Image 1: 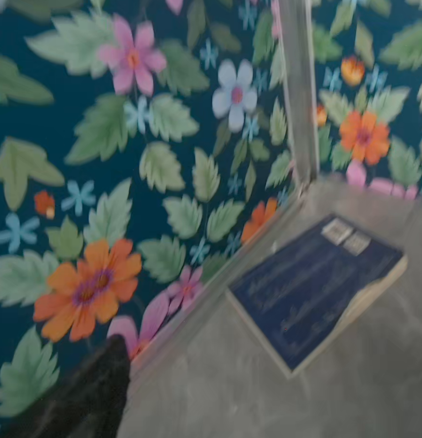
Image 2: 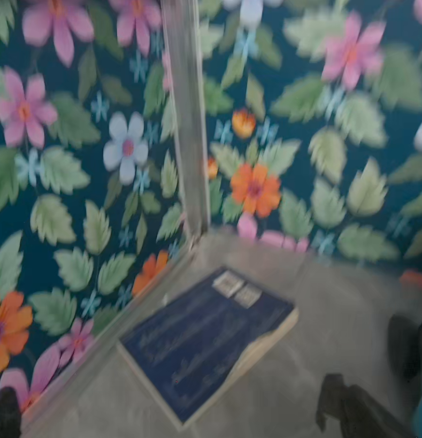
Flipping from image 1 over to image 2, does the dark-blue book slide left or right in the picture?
Left
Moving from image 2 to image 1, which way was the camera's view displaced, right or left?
Left
